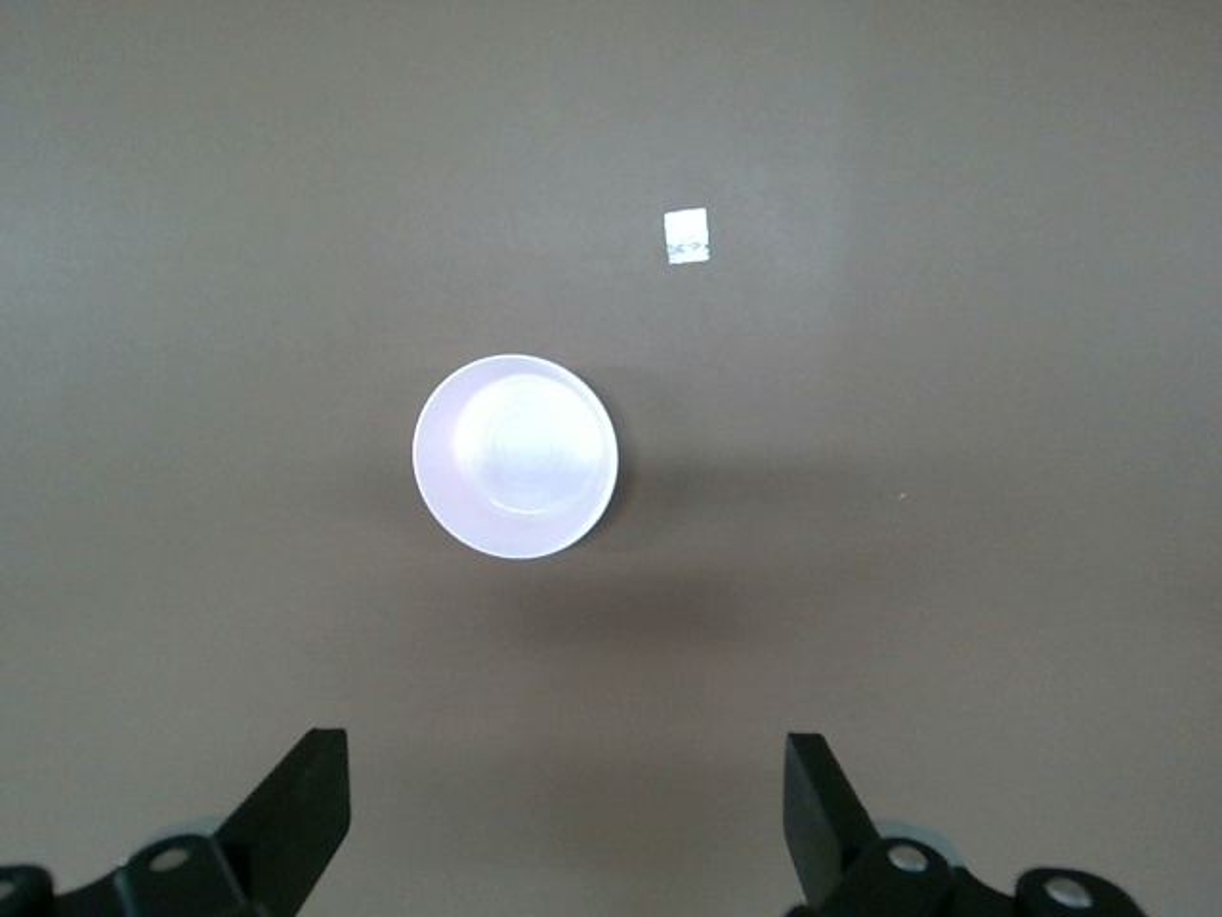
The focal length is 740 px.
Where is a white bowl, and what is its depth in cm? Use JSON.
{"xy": [516, 457], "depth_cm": 47.5}
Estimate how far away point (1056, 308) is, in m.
0.439
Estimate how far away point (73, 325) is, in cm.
47.5
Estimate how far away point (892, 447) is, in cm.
46.0
